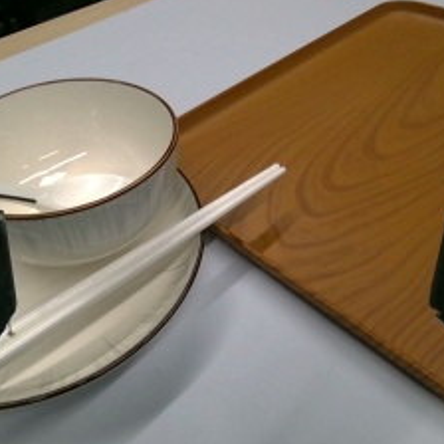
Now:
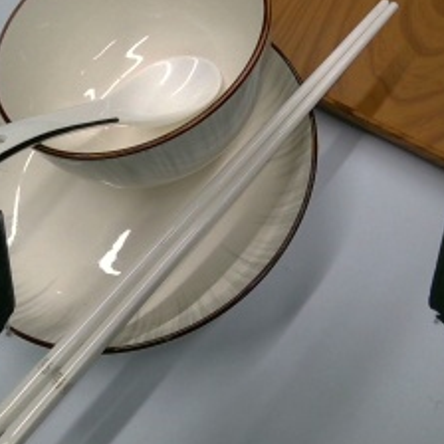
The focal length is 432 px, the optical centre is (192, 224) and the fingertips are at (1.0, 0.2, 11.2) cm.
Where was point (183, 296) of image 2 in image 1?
[50, 376]
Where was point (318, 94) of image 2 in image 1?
[214, 215]
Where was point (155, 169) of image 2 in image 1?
[52, 246]
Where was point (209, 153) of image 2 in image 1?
[102, 246]
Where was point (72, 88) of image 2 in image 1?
[8, 174]
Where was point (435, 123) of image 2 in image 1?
[310, 267]
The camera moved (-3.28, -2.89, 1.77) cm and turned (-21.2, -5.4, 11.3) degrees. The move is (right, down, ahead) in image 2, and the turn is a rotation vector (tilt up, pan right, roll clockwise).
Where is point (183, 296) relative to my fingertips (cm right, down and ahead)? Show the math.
Same point in image 1: (50, 376)
Lens distortion: small
With the camera's turn undone = (50, 376) rotated by (21.2, 5.4, -11.3) degrees = (116, 228)
Shift in y = 228 - 296 = -68 px
Pixels from centre = 228 - 224 = 4 px
Depth = (focal length * move down - pixels from centre * move ahead) / shift = (432 * (-2.89) - 4 * 1.77) / (-68) = (-1248.48 - 7.08) / (-68) = -1255.56 / (-68) = 18.5 cm
Right of the camera = (x - centre x) * depth / focal length = (183 - 192) * 18.5 / 432 = -0.4 cm
Down from the camera = (y - centre y) * depth / focal length = (296 - 224) * 18.5 / 432 = 3.1 cm
From the fingertips = (right, down, depth) - fingertips = (-0.4, 3.1, 18.5) - (1.0, 0.2, 11.2) = (-1.4, 2.9, 7.3) cm
Between the fingers? no
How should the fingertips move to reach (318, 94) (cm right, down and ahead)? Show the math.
Same point in image 1: (214, 215)
Lens distortion: small
With the camera's turn undone = (214, 215) rotated by (21.2, 5.4, -11.3) degrees = (240, 37)
Shift in x = 240 - 318 = -78 px
Pixels from centre = 240 - 192 = 48 px
Depth = (focal length * move right - pixels from centre * move ahead) / shift = (432 * (-3.28) - 48 * 1.77) / (-78) = (-1416.96 - 84.96) / (-78) = -1501.92 / (-78) = 19.3 cm
Right of the camera = (x - centre x) * depth / focal length = (318 - 192) * 19.3 / 432 = 5.6 cm
Down from the camera = (y - centre y) * depth / focal length = (94 - 224) * 19.3 / 432 = -5.8 cm
From the fingertips = (right, down, depth) - fingertips = (5.6, -5.8, 19.3) - (1.0, 0.2, 11.2) = (4.6, -6.0, 8.1) cm
Between the fingers? no
